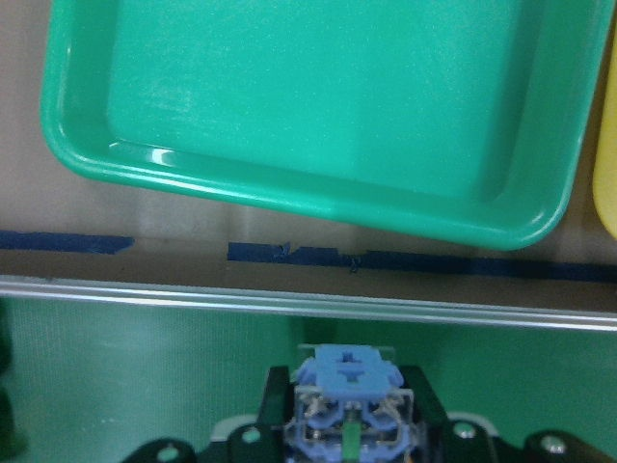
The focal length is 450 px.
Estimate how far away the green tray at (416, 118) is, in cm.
20.7
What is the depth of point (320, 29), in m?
0.22
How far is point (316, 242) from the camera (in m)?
0.24
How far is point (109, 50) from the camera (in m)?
0.22
